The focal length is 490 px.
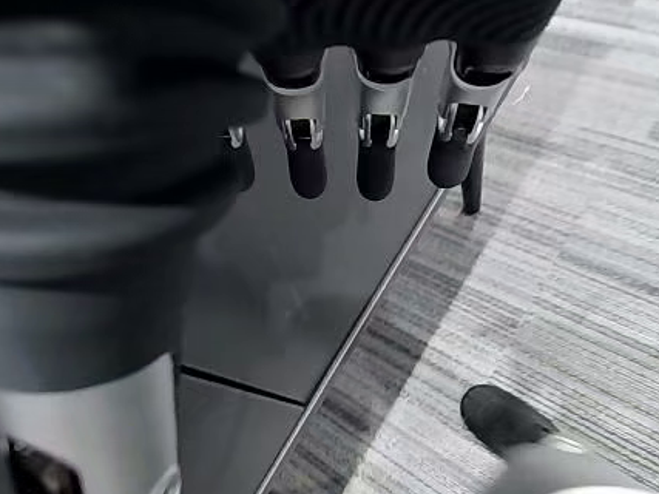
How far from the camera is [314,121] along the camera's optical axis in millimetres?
161

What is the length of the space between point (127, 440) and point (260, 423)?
302 mm

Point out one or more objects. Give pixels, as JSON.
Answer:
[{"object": "dark cabinet", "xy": [283, 294]}]

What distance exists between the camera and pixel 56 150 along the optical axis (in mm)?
50

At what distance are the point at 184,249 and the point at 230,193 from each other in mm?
12

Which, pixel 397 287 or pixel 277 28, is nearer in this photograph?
pixel 277 28

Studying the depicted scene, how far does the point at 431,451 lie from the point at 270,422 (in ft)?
0.94

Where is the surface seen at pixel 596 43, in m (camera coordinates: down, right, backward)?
(-0.295, 0.393, -0.748)

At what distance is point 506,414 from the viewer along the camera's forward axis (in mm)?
521

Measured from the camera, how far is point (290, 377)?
0.37 m

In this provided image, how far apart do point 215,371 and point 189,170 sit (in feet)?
0.80

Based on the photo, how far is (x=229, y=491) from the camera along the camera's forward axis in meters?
0.35

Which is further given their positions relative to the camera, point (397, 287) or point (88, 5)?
point (397, 287)

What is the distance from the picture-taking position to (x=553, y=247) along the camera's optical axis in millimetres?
630

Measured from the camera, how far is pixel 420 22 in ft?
0.29

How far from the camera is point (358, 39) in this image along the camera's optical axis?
0.09 metres

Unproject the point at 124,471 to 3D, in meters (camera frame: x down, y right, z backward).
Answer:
(0.036, -0.033, -0.075)

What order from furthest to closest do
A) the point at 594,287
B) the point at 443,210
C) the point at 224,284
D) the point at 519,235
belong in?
the point at 443,210, the point at 519,235, the point at 594,287, the point at 224,284
